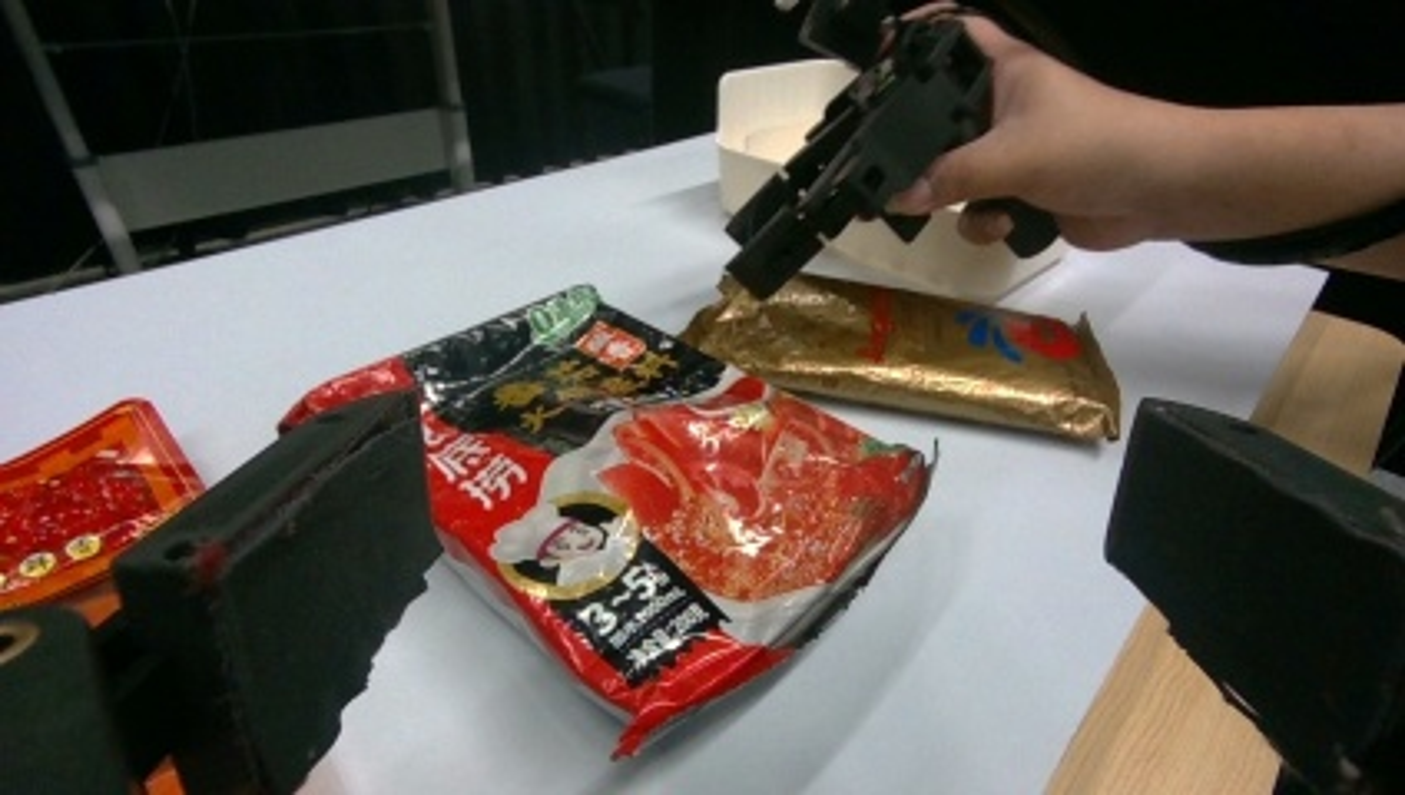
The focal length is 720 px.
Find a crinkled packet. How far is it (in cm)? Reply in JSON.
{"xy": [866, 342], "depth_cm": 32.7}
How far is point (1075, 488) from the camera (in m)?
0.28
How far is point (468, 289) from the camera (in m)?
0.41
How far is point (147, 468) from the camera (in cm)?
24.9
